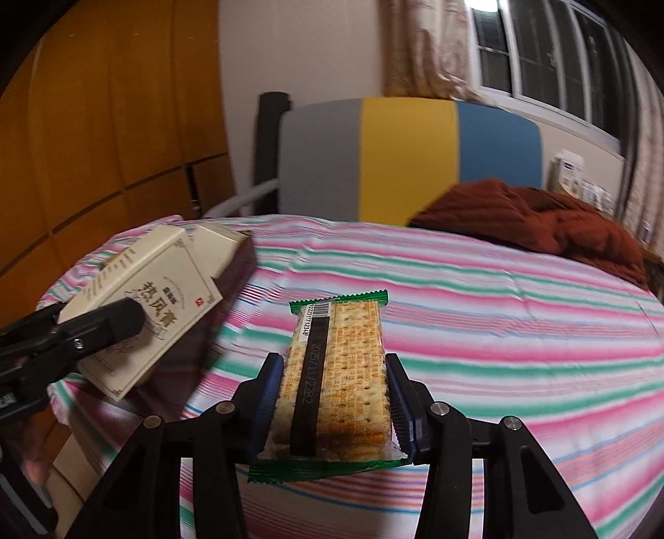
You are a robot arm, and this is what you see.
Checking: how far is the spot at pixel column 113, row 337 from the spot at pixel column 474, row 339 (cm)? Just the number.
27.9
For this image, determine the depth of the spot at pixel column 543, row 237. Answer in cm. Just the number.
33.5
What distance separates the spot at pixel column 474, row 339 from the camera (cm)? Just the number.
22.2
